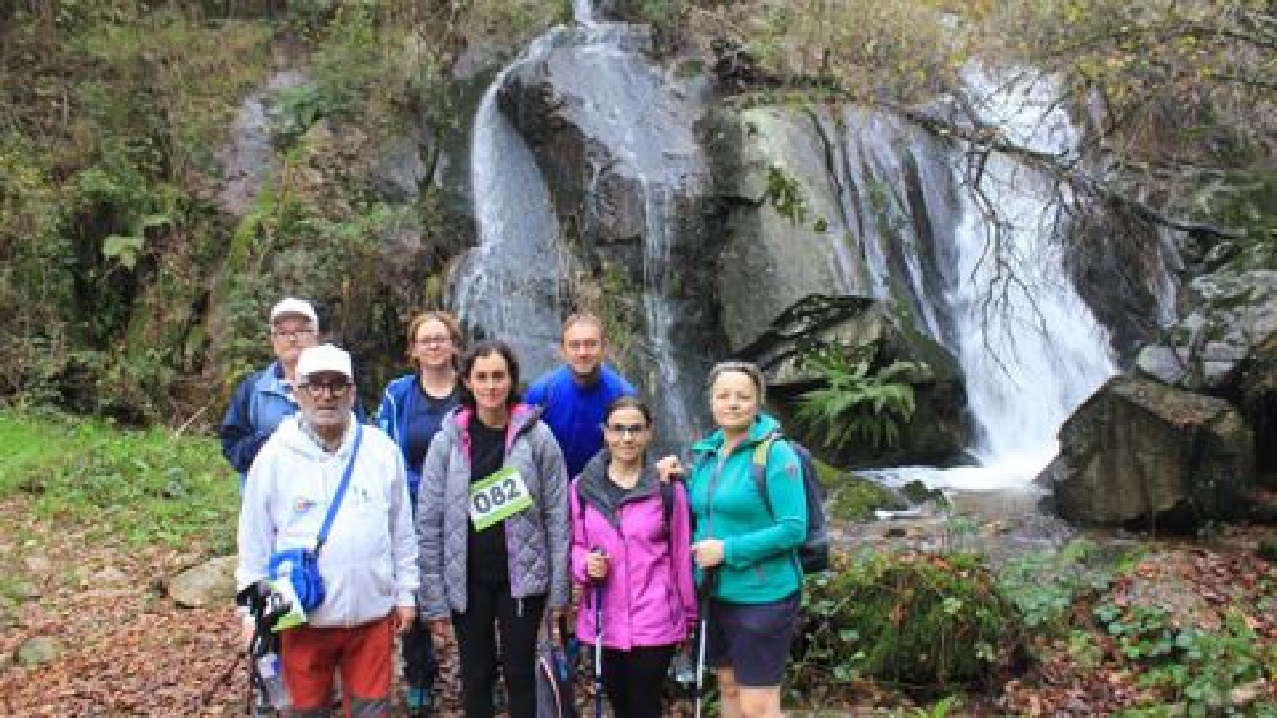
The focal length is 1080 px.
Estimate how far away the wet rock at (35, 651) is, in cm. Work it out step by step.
Edge pixels: (15, 657), (61, 643)
Actual size ~ 29.4 cm
Size in the image = sqrt((61 - 15)**2 + (657 - 643)**2) = 48 px
Distance = focal length * actual size / size in the image = 1080 * 29.4 / 48 = 661.5 cm
